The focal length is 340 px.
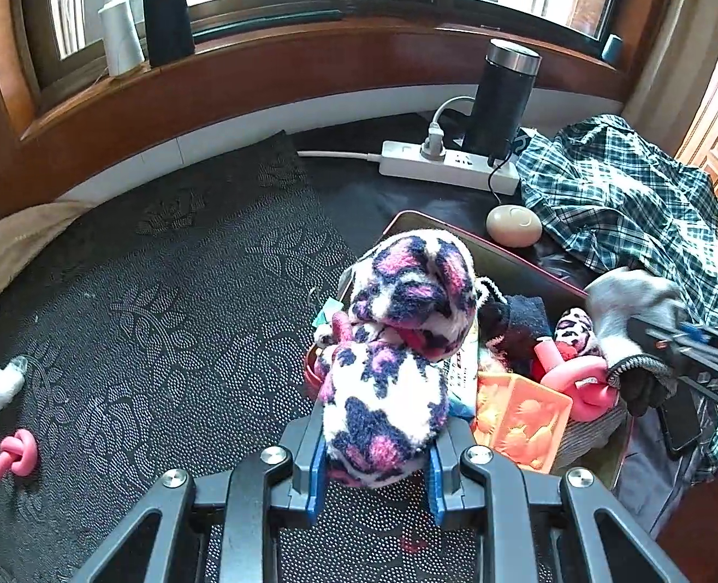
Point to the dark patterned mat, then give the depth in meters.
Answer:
[182, 274], 0.309 meters

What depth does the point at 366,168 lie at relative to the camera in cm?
42.0

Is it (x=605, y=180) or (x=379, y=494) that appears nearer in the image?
(x=379, y=494)

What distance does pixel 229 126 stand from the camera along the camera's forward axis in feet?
1.340

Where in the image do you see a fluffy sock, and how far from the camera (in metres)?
(396, 356), 0.096 metres

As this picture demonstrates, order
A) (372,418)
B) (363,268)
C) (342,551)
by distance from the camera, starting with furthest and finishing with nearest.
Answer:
(342,551) → (363,268) → (372,418)

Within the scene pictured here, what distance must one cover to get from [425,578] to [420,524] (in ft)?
0.148

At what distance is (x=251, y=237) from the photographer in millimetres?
340

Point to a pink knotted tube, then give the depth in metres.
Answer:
(583,390), 0.177 metres

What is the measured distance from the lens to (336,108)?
0.467m

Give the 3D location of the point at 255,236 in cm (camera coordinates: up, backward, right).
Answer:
(5.9, -34.1, -11.0)

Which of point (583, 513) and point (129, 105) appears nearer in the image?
point (583, 513)

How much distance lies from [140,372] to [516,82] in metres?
0.516

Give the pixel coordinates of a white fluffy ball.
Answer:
[3,386]

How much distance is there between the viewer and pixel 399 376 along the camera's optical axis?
9.3cm

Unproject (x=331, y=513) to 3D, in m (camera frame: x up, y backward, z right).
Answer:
(-0.155, -0.198, -0.022)

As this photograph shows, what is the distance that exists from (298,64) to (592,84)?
821 mm

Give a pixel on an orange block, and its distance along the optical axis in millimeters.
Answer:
(522, 423), 158 millimeters

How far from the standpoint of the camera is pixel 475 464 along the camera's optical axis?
0.073 meters

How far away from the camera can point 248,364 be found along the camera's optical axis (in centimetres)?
26.1

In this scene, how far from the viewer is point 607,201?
36.4 centimetres

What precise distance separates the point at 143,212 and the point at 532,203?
1.621 ft
